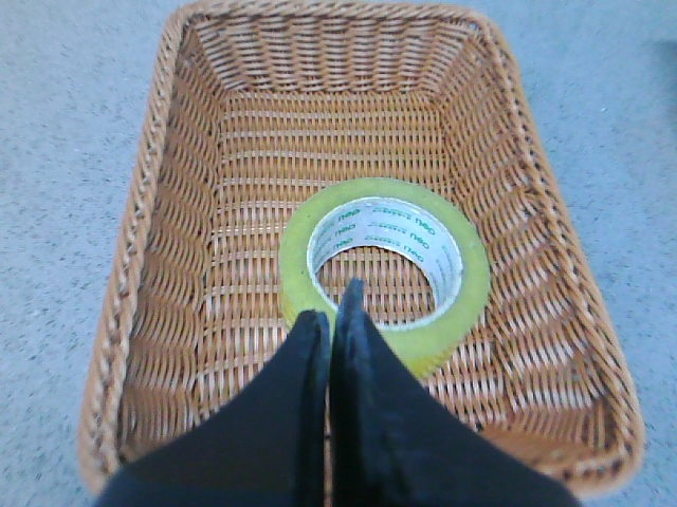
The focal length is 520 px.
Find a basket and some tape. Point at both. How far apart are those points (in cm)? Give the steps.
Basket: at (160, 265), depth ≈ 27.5 cm
Tape: at (465, 306), depth ≈ 25.5 cm
Gap in the image plane ≈ 15.8 cm
Depth gap = 27.5 - 25.5 = 2.0 cm
Distance = √(gap in the image plane² + depth gap²) = √(15.8² + 2.0²) = 15.9 cm
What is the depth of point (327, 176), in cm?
36.6
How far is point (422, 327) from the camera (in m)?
0.25
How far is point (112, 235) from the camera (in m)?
0.34
